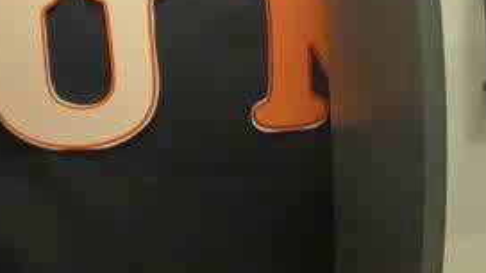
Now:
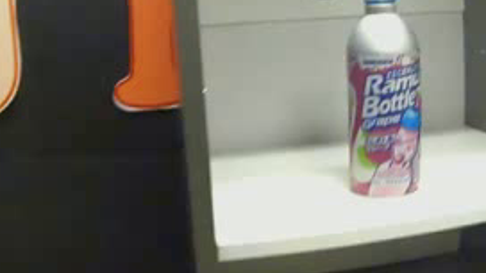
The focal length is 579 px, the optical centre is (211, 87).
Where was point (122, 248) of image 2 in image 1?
[263, 266]
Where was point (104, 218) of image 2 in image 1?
[238, 237]
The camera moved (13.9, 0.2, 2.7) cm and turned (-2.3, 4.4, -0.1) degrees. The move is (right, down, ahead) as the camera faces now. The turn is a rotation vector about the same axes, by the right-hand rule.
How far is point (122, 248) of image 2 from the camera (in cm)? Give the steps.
In image 1: (263, 266)
Lens distortion: too large to triangulate
Estimated depth ≈ 87.4 cm
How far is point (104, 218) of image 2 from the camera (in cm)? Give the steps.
In image 1: (238, 237)
Lens distortion: too large to triangulate
Estimated depth ≈ 86.2 cm
